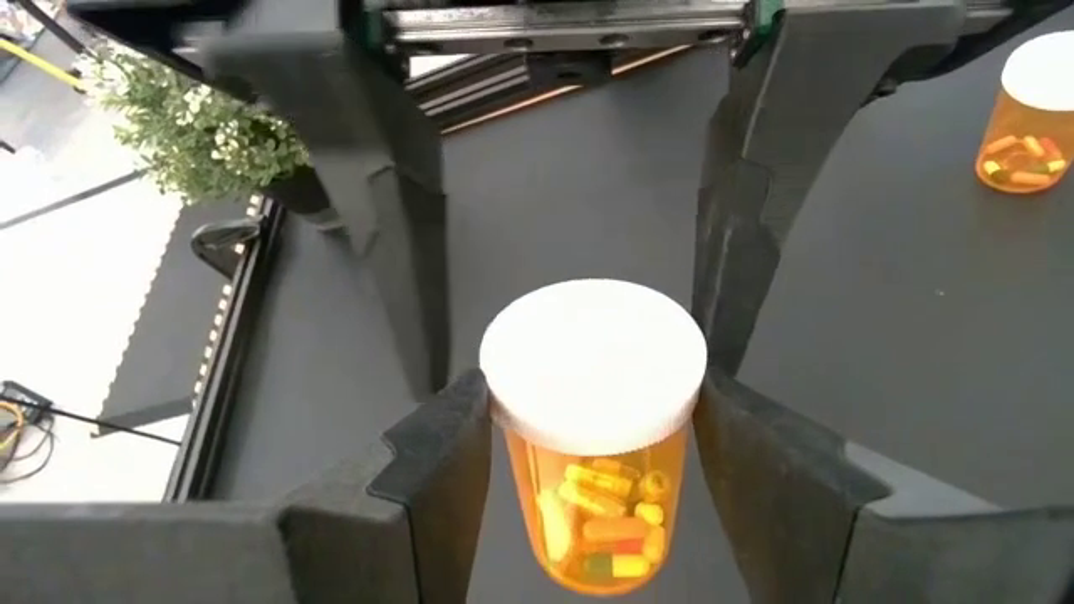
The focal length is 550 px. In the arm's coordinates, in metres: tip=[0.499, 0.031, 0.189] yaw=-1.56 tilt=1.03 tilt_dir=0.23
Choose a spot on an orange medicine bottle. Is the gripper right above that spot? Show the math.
Orange medicine bottle: at (594, 354)
Where the gripper would land: (592, 402)
Gap right in the picture ≈ 0.004 m
Gap up in the picture ≈ 0.004 m
Picture right, in the arm's axes = (cos(yaw), sin(yaw)) = (cos(-1.56), sin(-1.56)) = (0.011, -1.000)
Picture up, in the arm's axes = (-sin(yaw), cos(yaw)) = (1.000, 0.011)
Move = gap right × picture right + gap up × picture up = 0.004 × (0.011, -1.000) + 0.004 × (1.000, 0.011) = (0.004, -0.004) m
Goal = tip + move = (0.499, 0.031) + (0.004, -0.004) = (0.503, 0.027) m
Length of the move = √(0.004² + (-0.004)²) = 0.006 m
Lined up (within 0.02 m)? 0.006 < 0.02, so yes
